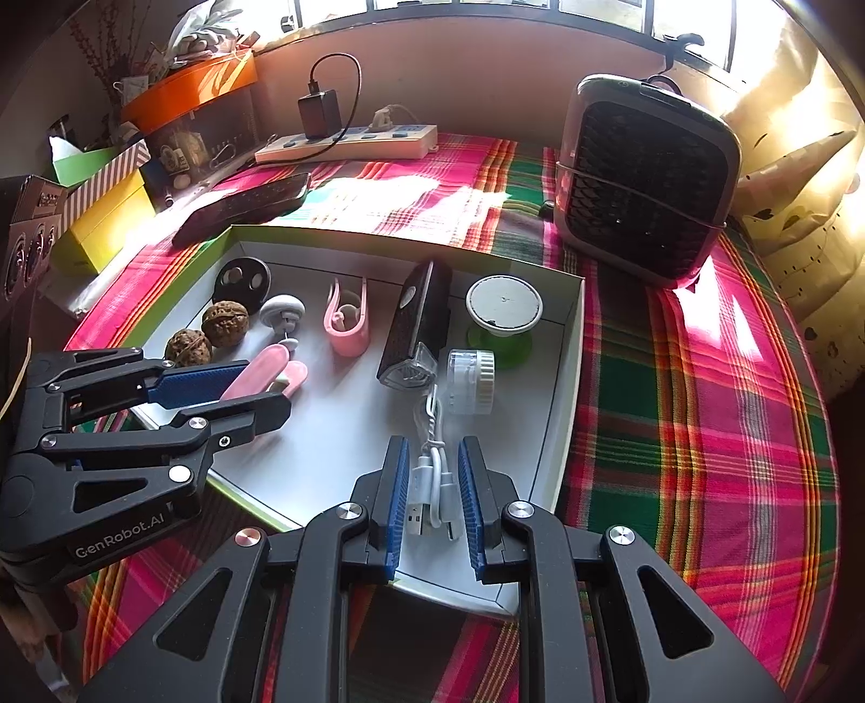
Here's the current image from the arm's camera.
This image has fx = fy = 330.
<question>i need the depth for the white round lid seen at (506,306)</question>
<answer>14.0 cm</answer>
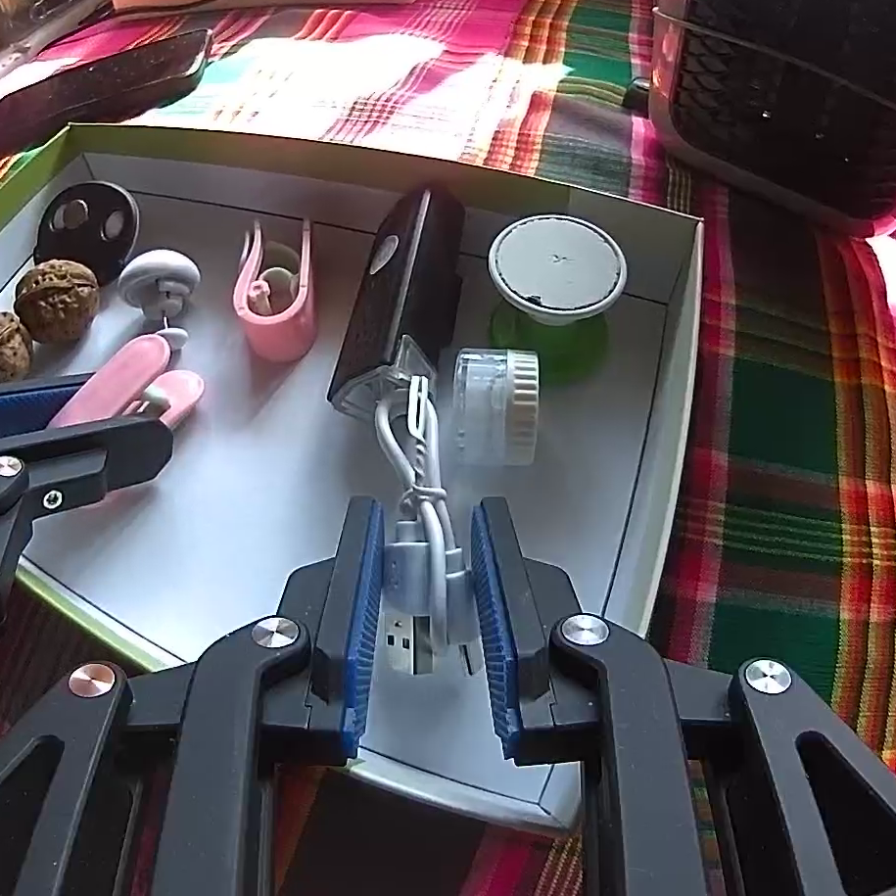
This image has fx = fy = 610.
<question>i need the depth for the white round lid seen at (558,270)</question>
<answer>14.0 cm</answer>
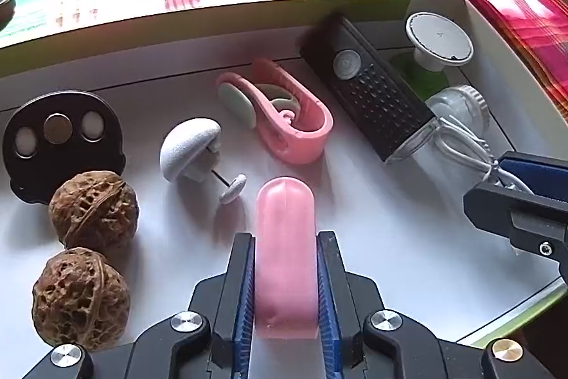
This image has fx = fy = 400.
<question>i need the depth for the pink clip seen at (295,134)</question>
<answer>13.9 cm</answer>
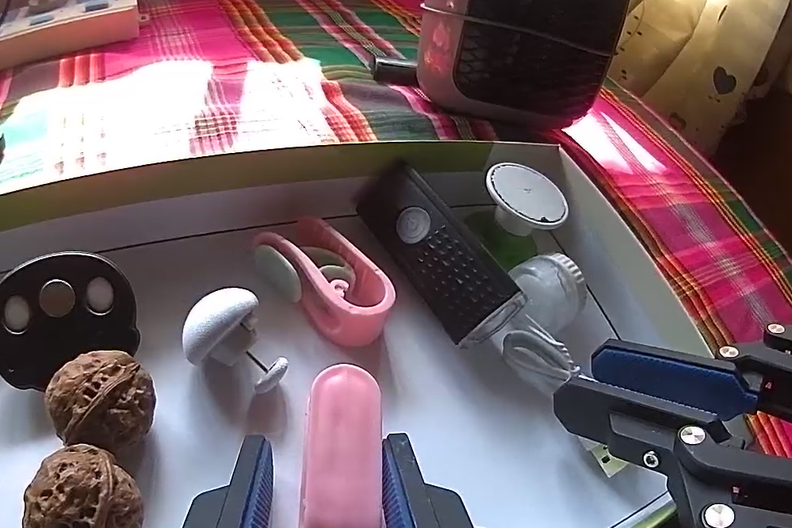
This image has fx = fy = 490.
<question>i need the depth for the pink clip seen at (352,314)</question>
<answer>14.1 cm</answer>
